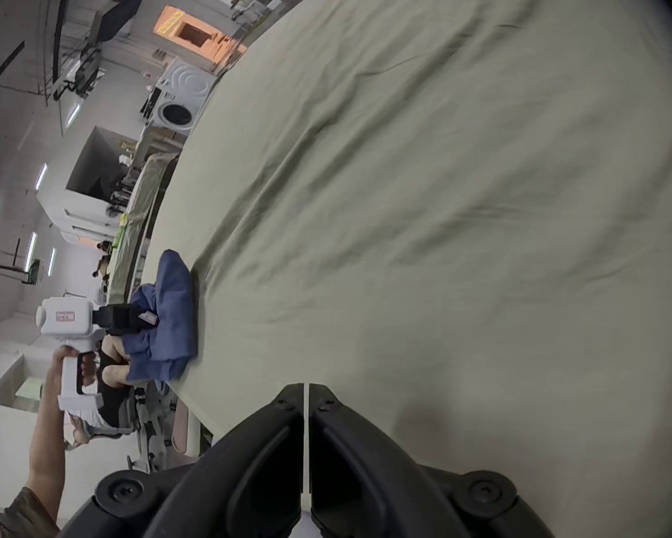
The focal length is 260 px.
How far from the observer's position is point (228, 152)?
403 millimetres

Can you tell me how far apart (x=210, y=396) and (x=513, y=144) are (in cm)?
35.4

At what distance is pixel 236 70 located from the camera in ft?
2.22

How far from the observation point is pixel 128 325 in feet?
1.04

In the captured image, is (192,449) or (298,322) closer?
(298,322)

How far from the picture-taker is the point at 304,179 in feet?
0.75

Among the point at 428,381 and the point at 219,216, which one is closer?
the point at 428,381

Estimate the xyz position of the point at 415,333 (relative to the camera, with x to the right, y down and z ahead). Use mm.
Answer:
(45, 35, 135)

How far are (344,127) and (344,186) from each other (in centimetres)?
6.5

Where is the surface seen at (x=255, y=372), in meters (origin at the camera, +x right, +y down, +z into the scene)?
(-0.070, 0.091, 0.207)

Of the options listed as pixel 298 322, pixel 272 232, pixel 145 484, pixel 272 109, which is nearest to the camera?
pixel 145 484

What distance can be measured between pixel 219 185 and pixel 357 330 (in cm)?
35.3

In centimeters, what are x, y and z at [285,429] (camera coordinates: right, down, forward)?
(-1.5, 5.3, 7.2)

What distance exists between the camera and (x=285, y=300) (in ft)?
0.68

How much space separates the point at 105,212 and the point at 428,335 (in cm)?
730.3

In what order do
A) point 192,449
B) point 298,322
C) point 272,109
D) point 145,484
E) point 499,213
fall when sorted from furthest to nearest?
1. point 192,449
2. point 272,109
3. point 298,322
4. point 499,213
5. point 145,484

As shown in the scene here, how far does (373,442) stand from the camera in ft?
0.21

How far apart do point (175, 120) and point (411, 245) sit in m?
3.20

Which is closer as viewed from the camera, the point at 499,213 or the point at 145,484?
the point at 145,484

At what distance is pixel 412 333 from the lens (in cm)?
13.6

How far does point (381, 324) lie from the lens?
149 mm

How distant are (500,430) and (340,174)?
0.665 ft

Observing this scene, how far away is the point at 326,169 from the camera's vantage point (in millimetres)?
214
